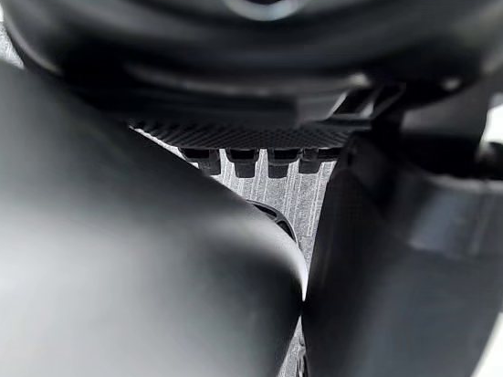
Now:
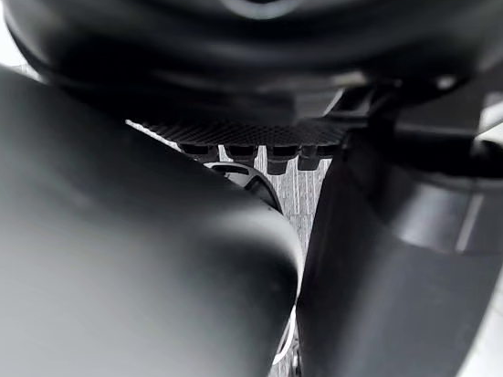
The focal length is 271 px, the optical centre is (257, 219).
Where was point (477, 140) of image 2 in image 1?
on the gripper
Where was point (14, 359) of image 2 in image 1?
out of view
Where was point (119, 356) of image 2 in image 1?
out of view
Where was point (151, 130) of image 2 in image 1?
on the gripper
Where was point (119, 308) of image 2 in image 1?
out of view
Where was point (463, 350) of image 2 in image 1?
on the gripper
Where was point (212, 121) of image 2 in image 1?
on the gripper
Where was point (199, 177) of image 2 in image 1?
on the gripper
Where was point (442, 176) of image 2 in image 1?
on the gripper
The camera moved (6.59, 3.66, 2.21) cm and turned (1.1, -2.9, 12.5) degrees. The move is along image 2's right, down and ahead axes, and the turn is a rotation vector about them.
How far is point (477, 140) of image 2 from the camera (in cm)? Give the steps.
Same point in image 1: it moves with the camera, so can't triangulate
Depth by eye: about 4.6 cm
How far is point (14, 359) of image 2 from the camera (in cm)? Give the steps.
Same point in image 1: out of view, so can't triangulate
Depth by eye: about 3.5 cm
